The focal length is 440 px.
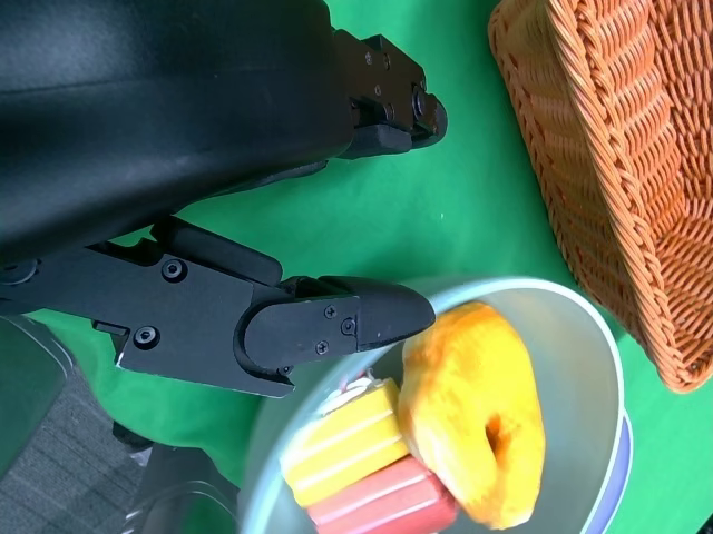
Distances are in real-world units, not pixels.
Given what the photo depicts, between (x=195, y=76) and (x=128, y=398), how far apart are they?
195 mm

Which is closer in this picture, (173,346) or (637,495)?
(173,346)

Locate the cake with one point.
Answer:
[357, 468]

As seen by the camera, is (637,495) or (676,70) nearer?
(676,70)

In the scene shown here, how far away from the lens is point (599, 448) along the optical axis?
0.240 metres

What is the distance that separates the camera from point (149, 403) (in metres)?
0.219

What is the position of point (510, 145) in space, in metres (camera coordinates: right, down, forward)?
(0.093, -0.078, 0.278)

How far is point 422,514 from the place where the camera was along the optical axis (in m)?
0.181

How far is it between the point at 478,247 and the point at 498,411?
0.398ft

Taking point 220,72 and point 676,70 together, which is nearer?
point 220,72

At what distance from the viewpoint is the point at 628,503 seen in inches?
17.25

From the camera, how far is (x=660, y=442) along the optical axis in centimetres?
43.4

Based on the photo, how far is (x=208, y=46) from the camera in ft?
0.232

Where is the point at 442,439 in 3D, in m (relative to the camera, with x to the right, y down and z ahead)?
(0.031, 0.068, 0.172)

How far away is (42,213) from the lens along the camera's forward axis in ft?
0.198

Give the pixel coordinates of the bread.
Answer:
(480, 427)

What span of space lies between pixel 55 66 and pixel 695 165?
0.395m

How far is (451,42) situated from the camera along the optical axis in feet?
0.806

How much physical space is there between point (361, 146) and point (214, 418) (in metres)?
0.169
